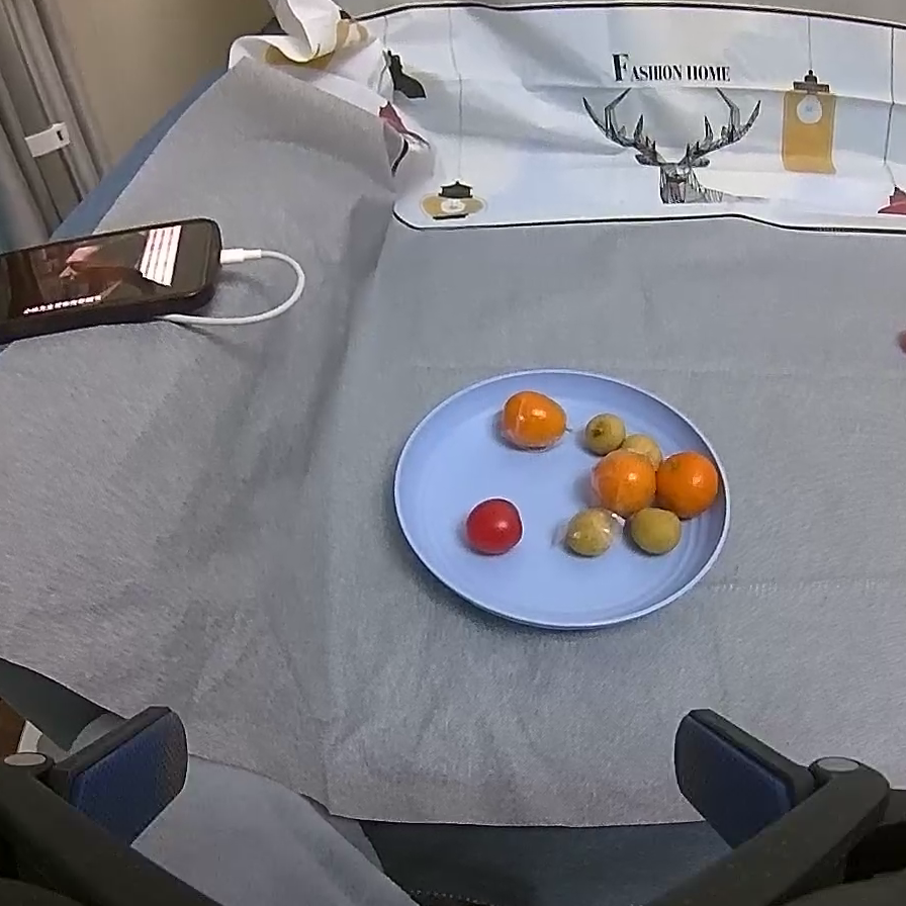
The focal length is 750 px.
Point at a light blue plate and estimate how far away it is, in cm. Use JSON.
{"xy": [454, 575], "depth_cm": 41.0}
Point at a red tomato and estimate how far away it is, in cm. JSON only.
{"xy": [493, 527], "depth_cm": 41.0}
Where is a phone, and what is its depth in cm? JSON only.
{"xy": [79, 281], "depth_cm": 34.7}
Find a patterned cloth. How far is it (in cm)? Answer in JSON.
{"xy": [759, 129], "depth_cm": 64.8}
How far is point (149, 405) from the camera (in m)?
0.320
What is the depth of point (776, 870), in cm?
6.8
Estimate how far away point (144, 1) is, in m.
0.760
